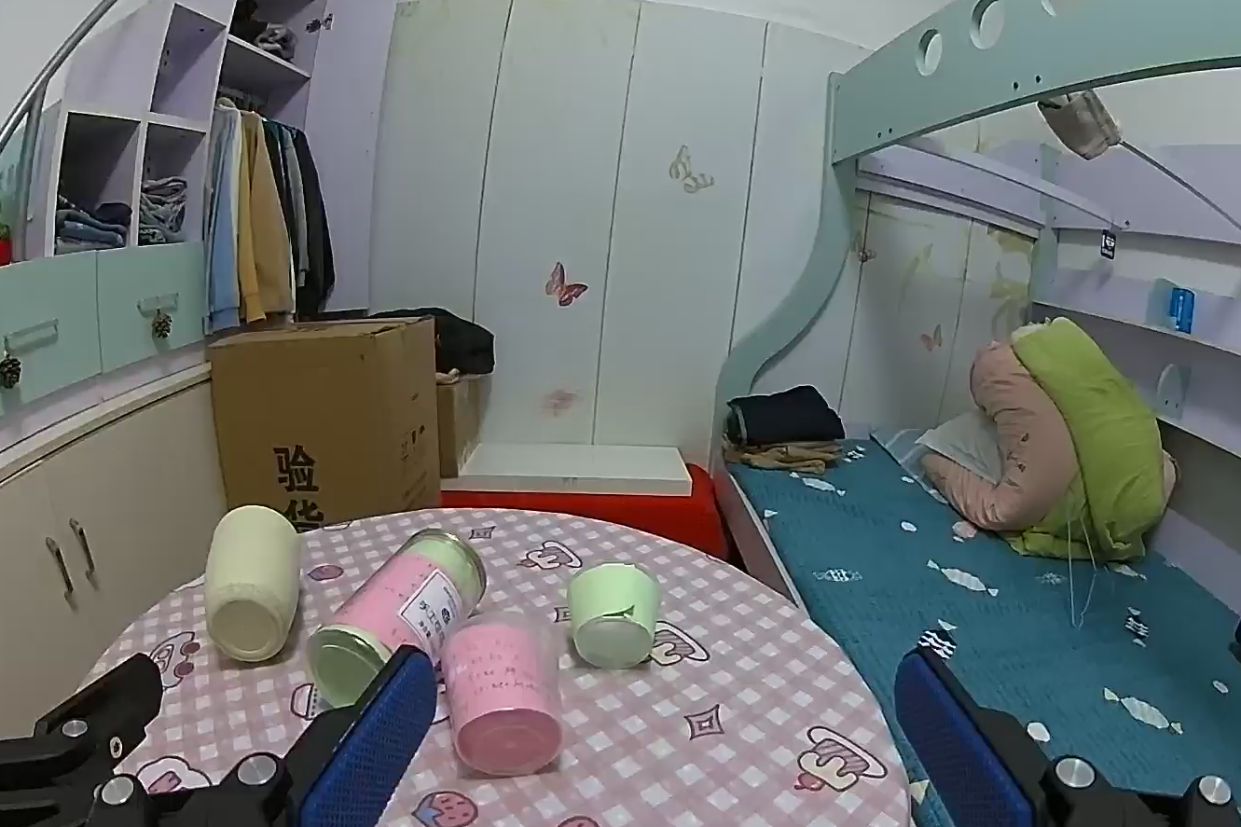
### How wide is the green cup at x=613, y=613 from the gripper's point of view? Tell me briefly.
Maybe 5.5 cm.

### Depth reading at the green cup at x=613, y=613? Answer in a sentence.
That's 34.1 cm.

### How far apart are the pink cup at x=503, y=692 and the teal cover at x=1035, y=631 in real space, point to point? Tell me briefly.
approx 101.7 cm

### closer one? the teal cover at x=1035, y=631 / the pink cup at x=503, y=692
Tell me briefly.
Closer: the pink cup

